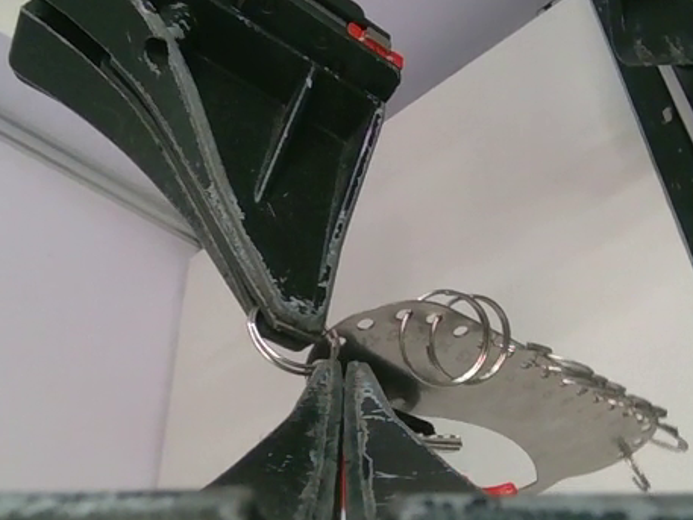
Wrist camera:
**Question:** Relative to the camera, is the surface at column 164, row 419 farther off than the surface at column 334, row 297? True or false?
**Answer:** true

**Question:** camera to the surface at column 583, row 179 longer than camera to the surface at column 72, row 147? True or false?
**Answer:** false

**Question:** Distance from camera: which is greater, the surface at column 385, row 291 or the surface at column 322, row 441?
**Answer:** the surface at column 385, row 291

**Question:** How far does the surface at column 464, row 402 lie from the point of view of this shot?
**Answer:** 170 millimetres

**Question:** If you measured straight from the surface at column 72, row 147 to the surface at column 583, row 179 with a ruler, what would you get?
**Answer:** 726 millimetres

